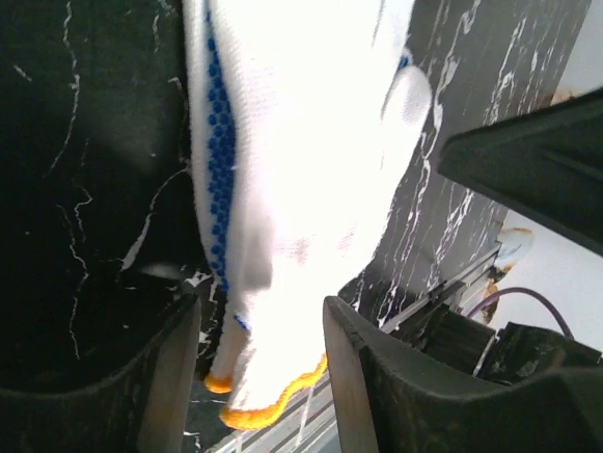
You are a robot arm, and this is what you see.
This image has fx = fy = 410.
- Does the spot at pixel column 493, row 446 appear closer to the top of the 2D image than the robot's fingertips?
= no
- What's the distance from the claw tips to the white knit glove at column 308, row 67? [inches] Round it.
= 3
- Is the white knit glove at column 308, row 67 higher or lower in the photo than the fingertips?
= higher
